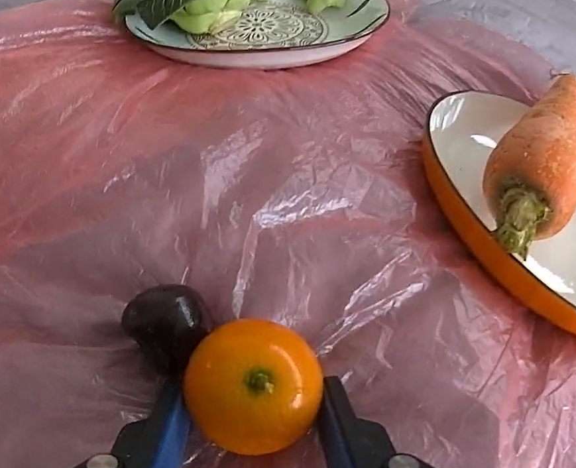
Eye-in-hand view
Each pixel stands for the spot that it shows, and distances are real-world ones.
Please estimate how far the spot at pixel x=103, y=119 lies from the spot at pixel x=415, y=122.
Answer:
16.3 centimetres
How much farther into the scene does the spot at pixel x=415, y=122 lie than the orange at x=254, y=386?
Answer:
12.3 centimetres
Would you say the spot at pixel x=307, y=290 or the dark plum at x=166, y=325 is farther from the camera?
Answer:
the spot at pixel x=307, y=290
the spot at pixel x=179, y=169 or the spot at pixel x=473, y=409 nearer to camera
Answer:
the spot at pixel x=473, y=409
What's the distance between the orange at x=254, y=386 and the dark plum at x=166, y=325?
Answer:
3.5 centimetres
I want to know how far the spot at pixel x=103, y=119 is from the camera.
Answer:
17.3 centimetres
